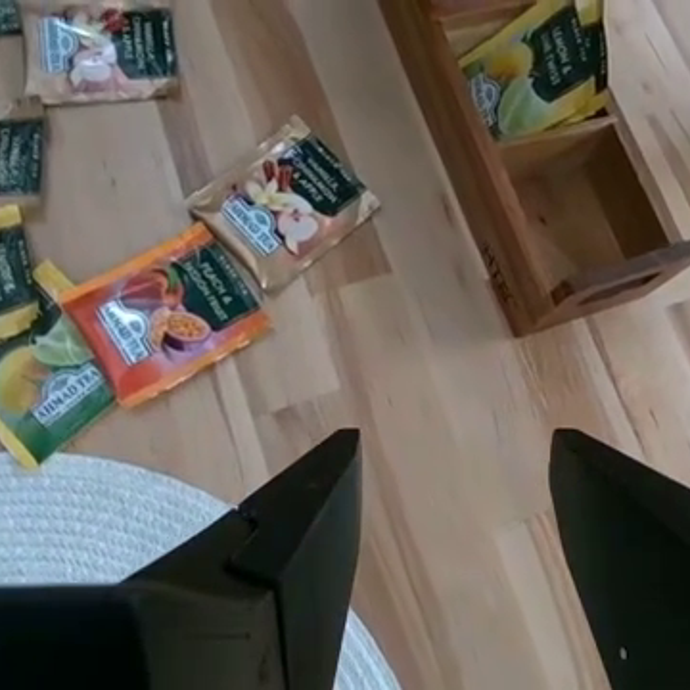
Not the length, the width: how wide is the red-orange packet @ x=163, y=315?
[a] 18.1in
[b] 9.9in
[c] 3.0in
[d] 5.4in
[c] 3.0in
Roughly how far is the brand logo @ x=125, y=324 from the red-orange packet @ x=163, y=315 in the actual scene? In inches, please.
0.7in.
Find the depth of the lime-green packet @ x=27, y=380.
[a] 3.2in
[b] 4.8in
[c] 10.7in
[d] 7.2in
[c] 10.7in
